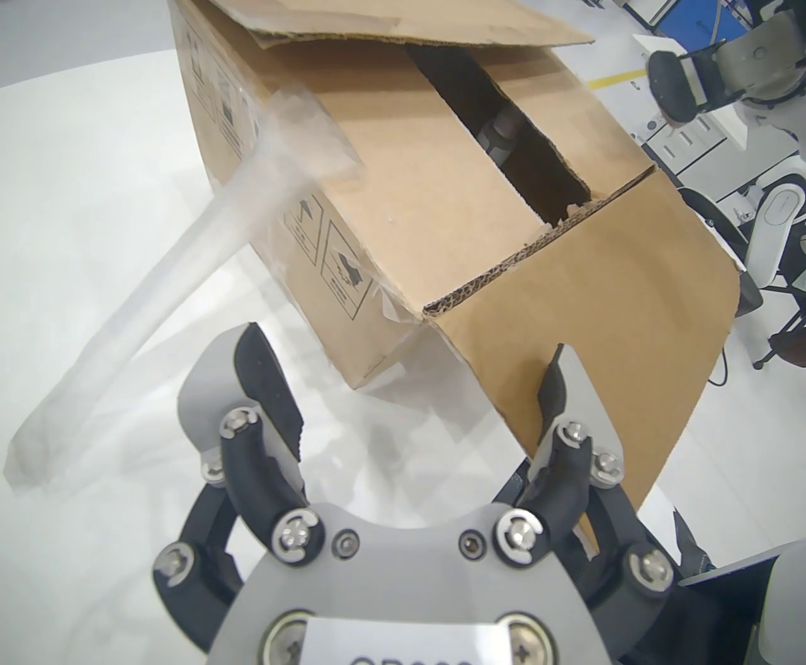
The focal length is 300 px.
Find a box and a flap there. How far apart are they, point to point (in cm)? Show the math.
Box: pixel (575, 243), depth ≈ 16.4 cm
Flap there: pixel (636, 287), depth ≈ 16.7 cm
Difference across the image ≈ 4.5 cm
Depth difference = 16.7 − 16.4 = 0.3 cm
Distance = √(difference across the image² + depth difference²) = √(4.5² + 0.3²) = 4.5 cm
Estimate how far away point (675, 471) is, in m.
1.191
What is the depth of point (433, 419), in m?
0.277
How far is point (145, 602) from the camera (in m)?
0.170
